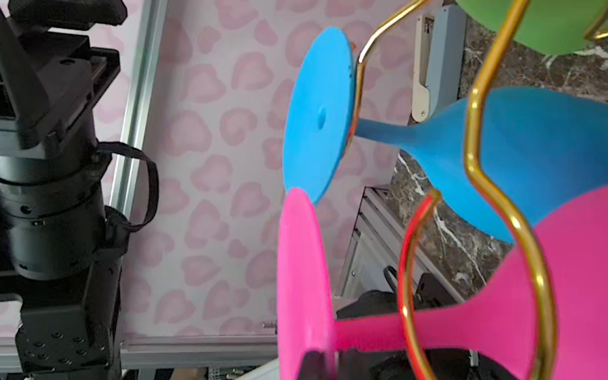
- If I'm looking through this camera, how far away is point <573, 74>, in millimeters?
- It's about 421 mm away.
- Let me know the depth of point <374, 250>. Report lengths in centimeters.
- Maybe 74.8 cm.
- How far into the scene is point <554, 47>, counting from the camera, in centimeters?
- I'd estimate 25.9 cm.
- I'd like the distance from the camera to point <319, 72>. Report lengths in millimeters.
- Point <319, 72> sits about 202 mm away.
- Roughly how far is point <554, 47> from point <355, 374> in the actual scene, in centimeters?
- Roughly 24.8 cm.
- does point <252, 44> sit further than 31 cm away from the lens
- Yep
